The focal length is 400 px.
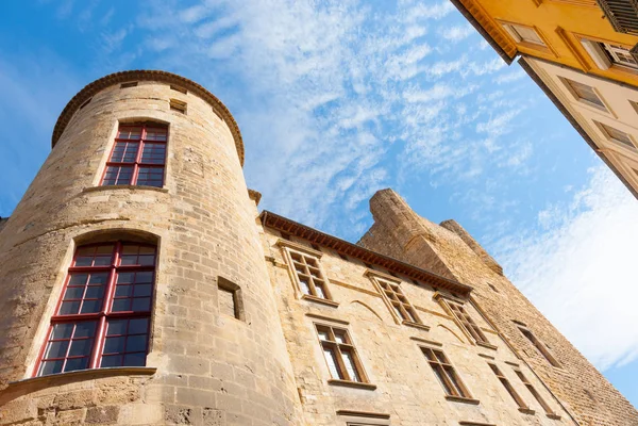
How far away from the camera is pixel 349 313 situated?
11.8m

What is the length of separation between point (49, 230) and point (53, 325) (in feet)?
6.77

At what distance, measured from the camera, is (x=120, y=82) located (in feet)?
40.7

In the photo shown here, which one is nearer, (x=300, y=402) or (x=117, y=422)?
(x=117, y=422)

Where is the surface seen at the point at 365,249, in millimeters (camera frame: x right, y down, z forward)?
(1786, 1416, 15508)

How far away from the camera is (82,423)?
419 centimetres

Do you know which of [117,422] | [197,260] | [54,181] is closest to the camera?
[117,422]

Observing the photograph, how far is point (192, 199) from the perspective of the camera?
8.20 meters

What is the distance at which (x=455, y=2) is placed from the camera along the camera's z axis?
12617mm

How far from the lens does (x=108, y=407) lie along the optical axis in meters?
4.38

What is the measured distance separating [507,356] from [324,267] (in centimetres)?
956

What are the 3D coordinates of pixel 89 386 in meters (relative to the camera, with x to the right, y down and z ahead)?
(-2.60, 1.96, 4.56)

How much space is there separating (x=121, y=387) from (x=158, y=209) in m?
3.64

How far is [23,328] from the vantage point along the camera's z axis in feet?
16.9

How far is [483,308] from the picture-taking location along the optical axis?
778 inches

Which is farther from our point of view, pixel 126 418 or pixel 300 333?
pixel 300 333

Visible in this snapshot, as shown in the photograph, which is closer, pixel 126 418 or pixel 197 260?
pixel 126 418

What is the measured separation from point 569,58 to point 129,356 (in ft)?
39.2

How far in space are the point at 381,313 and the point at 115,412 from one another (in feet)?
31.4

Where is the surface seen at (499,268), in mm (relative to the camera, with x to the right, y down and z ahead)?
(13410, 4154, 29891)

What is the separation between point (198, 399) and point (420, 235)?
2198 centimetres

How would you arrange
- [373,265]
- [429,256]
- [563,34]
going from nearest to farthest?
[563,34] < [373,265] < [429,256]

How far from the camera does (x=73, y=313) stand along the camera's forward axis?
566 centimetres
